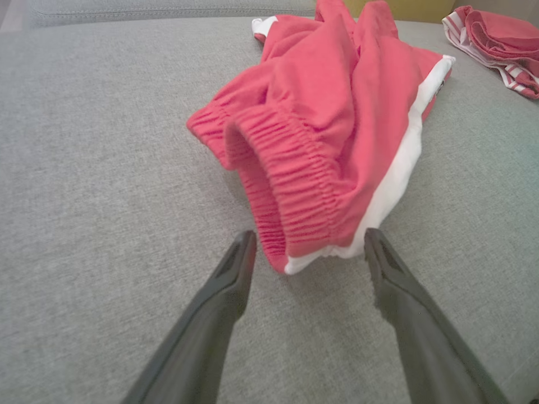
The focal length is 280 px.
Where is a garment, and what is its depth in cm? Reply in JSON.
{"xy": [342, 112], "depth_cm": 10.6}
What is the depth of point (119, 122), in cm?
16.7
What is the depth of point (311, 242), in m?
0.096
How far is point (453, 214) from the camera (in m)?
0.177
